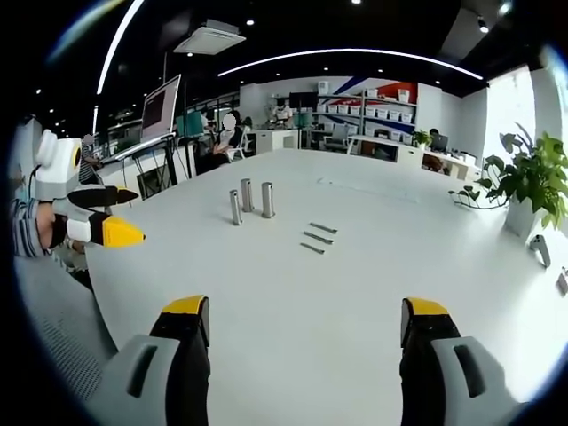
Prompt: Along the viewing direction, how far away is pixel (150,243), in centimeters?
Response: ~26.4 centimeters

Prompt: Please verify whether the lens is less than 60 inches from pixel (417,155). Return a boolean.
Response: False

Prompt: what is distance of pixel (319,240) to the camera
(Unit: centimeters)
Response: ~29.2 centimeters

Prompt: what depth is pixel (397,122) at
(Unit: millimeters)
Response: ~3863 millimeters

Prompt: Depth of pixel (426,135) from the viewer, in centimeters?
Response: ~228.5 centimeters

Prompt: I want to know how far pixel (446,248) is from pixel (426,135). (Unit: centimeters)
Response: ~305.3 centimeters

